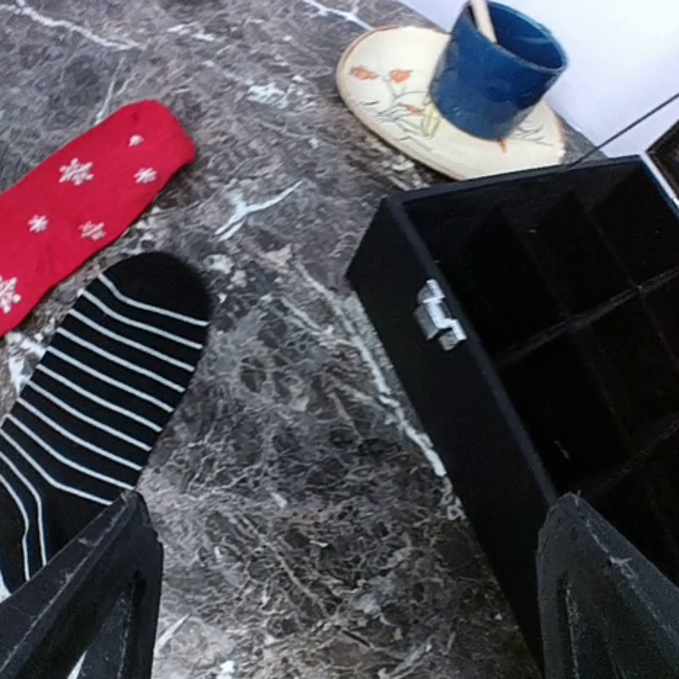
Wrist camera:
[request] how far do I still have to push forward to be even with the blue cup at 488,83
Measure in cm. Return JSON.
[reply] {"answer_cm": 31.9}
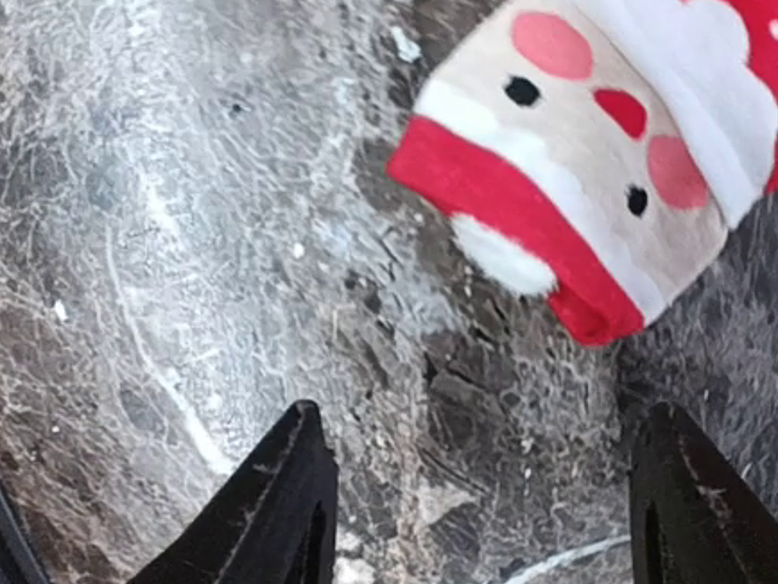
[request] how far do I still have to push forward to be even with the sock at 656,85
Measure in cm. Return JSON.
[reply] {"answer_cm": 7.6}
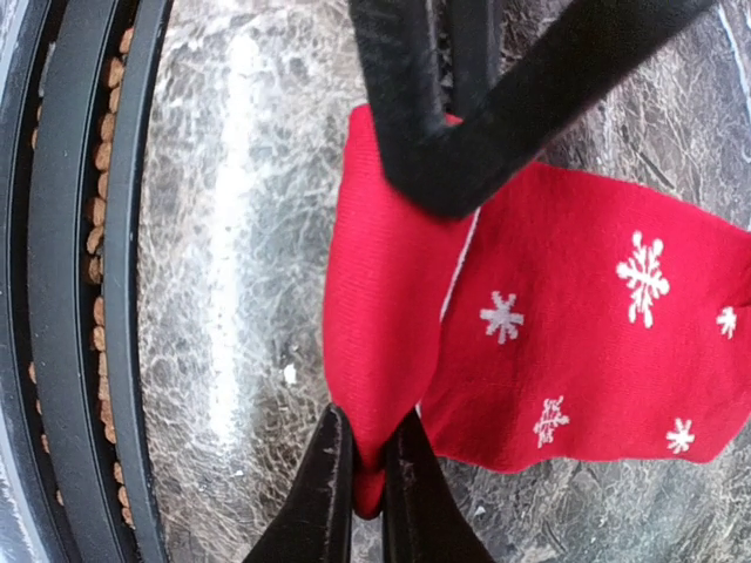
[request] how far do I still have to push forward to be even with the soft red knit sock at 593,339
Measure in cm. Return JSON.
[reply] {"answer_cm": 2.1}
